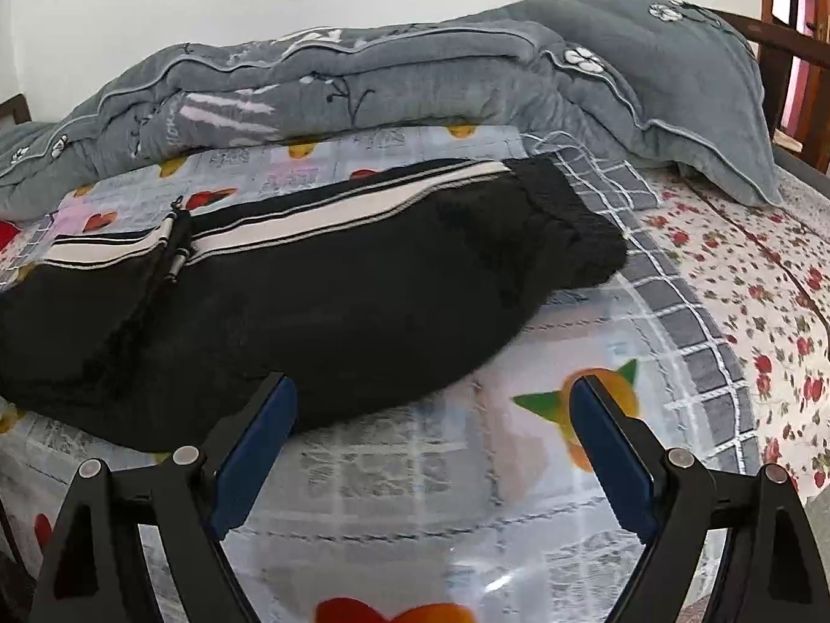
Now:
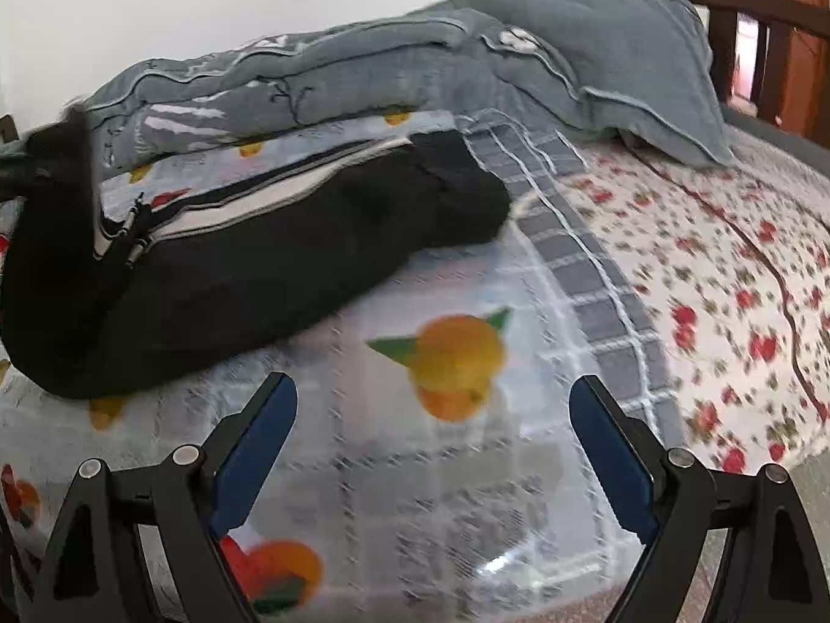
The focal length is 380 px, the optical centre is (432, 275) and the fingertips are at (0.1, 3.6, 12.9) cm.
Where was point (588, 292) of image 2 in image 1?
[693, 343]
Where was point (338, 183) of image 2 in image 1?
[429, 206]
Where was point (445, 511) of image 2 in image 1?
[591, 554]
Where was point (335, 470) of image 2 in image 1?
[490, 530]
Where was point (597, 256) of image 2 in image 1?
[693, 304]
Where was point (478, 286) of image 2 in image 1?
[601, 335]
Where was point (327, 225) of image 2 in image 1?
[422, 253]
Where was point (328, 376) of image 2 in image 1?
[477, 437]
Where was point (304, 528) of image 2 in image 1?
[460, 589]
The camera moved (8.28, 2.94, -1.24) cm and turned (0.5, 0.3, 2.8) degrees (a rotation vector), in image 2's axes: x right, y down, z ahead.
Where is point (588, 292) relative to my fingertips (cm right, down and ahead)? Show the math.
Same point in image 1: (693, 343)
Lens distortion: too large to triangulate
Depth ~ 23.1 cm
Right of the camera ~ 10.1 cm
Down from the camera ~ 1.1 cm
From the fingertips = (right, down, depth) - fingertips = (10.1, 1.1, 23.1) - (0.1, 3.6, 12.9) = (10.0, -2.5, 10.2) cm
If I closed now, would that point be between the fingertips? no
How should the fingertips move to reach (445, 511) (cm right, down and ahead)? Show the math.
Same point in image 1: (591, 554)
Lens distortion: too large to triangulate
Depth ~ 15.5 cm
Right of the camera ~ 0.6 cm
Down from the camera ~ 11.2 cm
From the fingertips = (right, down, depth) - fingertips = (0.6, 11.2, 15.5) - (0.1, 3.6, 12.9) = (0.5, 7.6, 2.6) cm
If I closed now, would that point be between the fingertips? no
